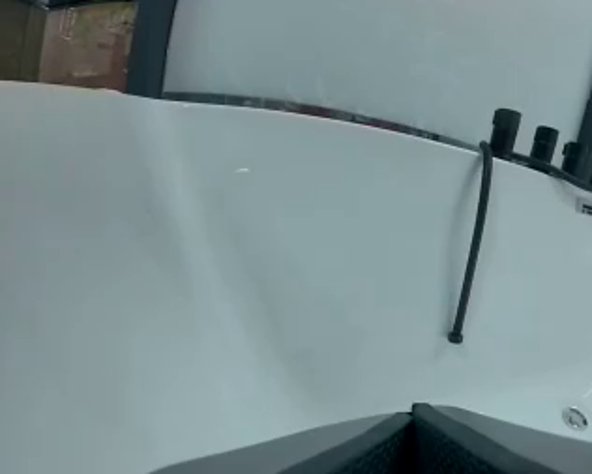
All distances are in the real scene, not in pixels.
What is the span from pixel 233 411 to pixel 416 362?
266 mm

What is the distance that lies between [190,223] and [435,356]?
1.238ft

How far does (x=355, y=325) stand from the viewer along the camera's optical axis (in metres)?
0.354

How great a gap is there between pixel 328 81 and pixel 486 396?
866mm

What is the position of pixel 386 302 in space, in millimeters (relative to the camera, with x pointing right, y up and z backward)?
(116, -86, -352)

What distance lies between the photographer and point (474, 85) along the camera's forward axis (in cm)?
74.9

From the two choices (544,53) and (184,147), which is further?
(544,53)

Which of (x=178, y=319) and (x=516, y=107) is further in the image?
(x=516, y=107)

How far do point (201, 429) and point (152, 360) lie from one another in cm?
10.7

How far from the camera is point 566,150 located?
0.365 meters

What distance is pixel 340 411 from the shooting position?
1.221ft

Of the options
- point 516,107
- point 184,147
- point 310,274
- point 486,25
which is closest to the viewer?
point 184,147

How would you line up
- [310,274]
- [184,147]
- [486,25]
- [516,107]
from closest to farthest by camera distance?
[184,147]
[310,274]
[486,25]
[516,107]

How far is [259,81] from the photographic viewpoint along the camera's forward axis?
2.529 ft

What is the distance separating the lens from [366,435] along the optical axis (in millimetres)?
77

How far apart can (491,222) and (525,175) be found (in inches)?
4.03

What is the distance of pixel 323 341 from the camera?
35.4 cm

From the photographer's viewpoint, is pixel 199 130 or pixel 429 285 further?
pixel 429 285

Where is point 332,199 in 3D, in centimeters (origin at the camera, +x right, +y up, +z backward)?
(4.0, 4.3, -32.9)

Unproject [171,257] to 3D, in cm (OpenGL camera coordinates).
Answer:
(-12.9, -1.9, -30.6)

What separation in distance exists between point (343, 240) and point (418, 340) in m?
0.188

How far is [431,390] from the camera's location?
1.246ft

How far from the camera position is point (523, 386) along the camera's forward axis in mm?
383
